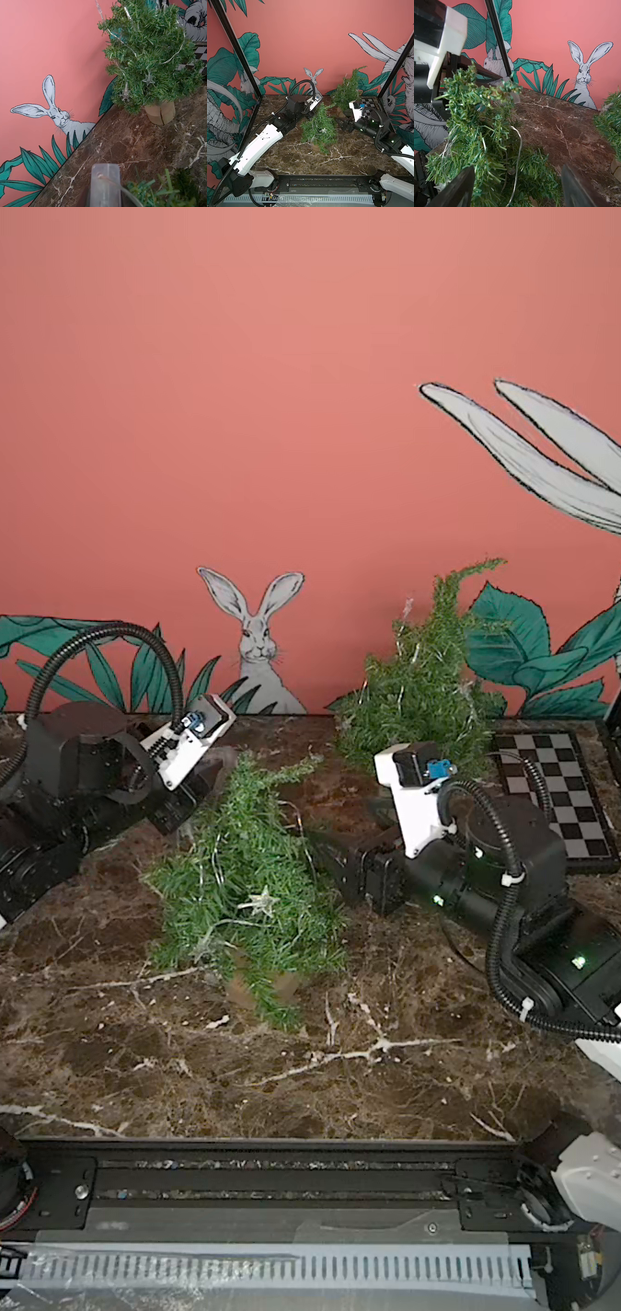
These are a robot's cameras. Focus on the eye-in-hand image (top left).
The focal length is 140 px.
Question: Find the depth of the box at (104,200). I need it in inches. Leave out the unit.
Answer: 3.0

